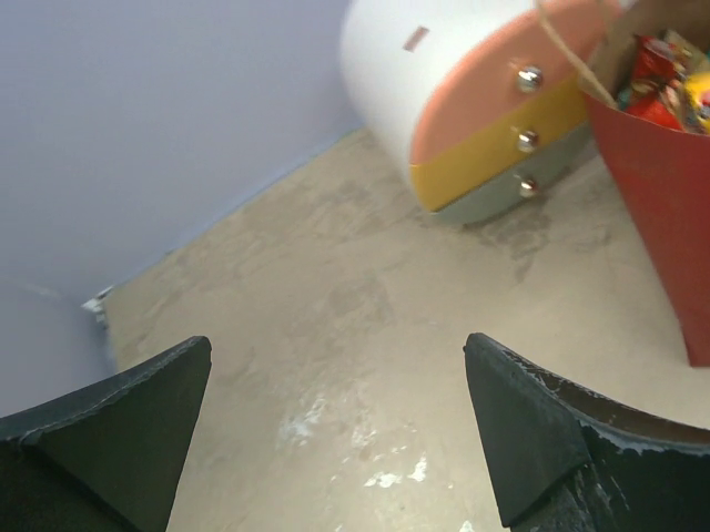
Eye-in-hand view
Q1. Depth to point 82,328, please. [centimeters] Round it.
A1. 67 cm

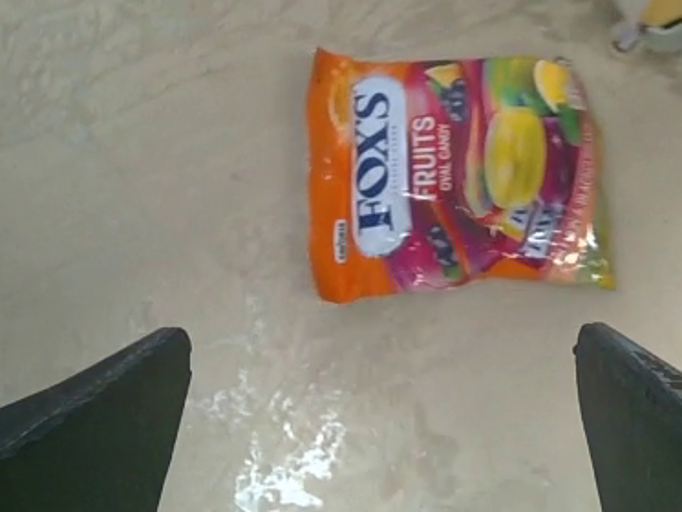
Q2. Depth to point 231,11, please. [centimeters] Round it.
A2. 42 cm

